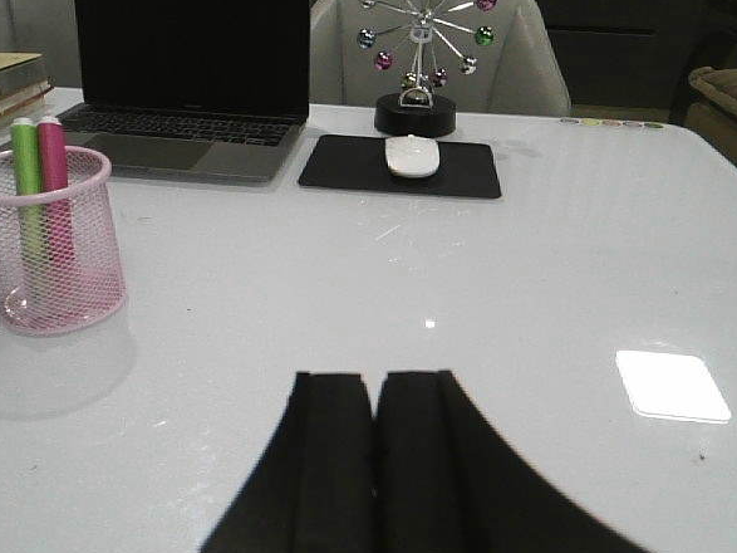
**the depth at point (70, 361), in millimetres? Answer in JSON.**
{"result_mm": 385}

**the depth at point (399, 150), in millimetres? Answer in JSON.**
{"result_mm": 656}

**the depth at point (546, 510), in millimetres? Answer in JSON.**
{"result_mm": 76}

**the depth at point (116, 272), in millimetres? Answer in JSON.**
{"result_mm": 426}

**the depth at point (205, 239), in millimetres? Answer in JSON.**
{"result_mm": 522}

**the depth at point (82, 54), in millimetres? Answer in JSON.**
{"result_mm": 787}

